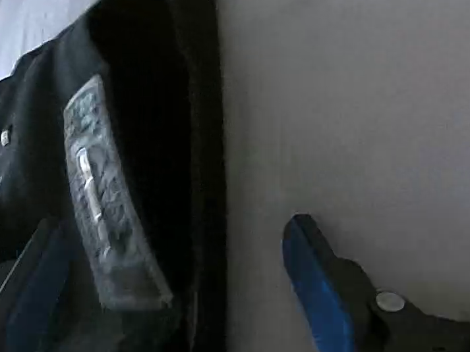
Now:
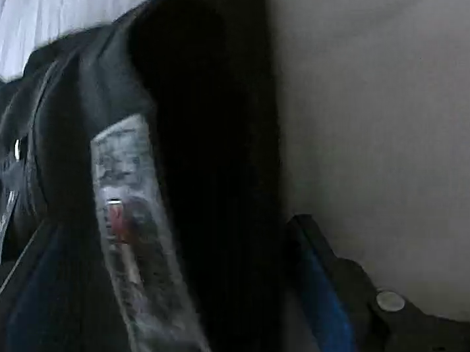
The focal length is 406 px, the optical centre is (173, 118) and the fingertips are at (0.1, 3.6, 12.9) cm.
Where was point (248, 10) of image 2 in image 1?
[199, 8]
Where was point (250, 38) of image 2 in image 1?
[199, 29]
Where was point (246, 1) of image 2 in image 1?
out of view
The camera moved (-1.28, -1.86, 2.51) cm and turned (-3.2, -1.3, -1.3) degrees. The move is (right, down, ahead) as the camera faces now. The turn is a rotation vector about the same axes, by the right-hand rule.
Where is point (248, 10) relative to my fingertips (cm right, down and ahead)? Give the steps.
Match in image 1: (199, 8)
Lens distortion: too large to triangulate
Estimated depth ≈ 15.3 cm
Right of the camera = (x - centre x) * depth / focal length = (248 - 173) * 15.3 / 406 = 2.8 cm
Down from the camera = (y - centre y) * depth / focal length = (10 - 118) * 15.3 / 406 = -4.1 cm
From the fingertips = (right, down, depth) - fingertips = (2.8, -4.1, 15.3) - (0.1, 3.6, 12.9) = (2.7, -7.7, 2.4) cm
Is that point where the fingertips would close? no
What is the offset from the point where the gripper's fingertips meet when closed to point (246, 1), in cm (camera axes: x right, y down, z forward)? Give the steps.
Match in image 1: out of view, so can't triangulate
Estimated depth ≈ 15.4 cm
Right of the camera ≈ 2.9 cm
Down from the camera ≈ -4.6 cm
From the fingertips = (right, down, depth) - fingertips = (2.9, -4.6, 15.4) - (0.1, 3.6, 12.9) = (2.8, -8.2, 2.5) cm
Is that point where the fingertips would close? no
